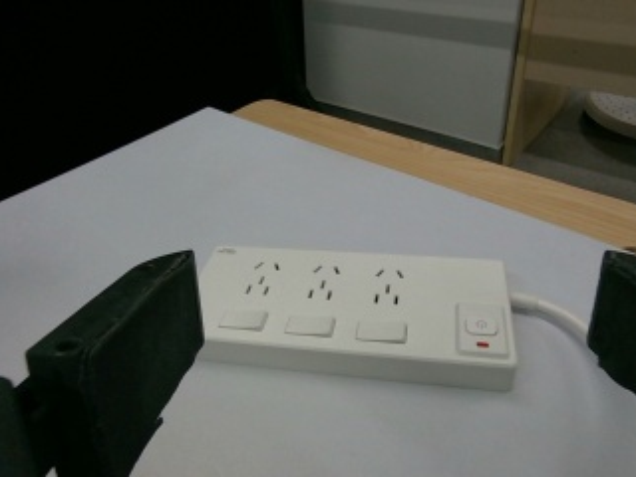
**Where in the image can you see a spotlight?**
No spotlight in view, so I can't say.

**At which pixel can you see the power strip, and how far away, in inches?**
(356, 315), 10.6 in

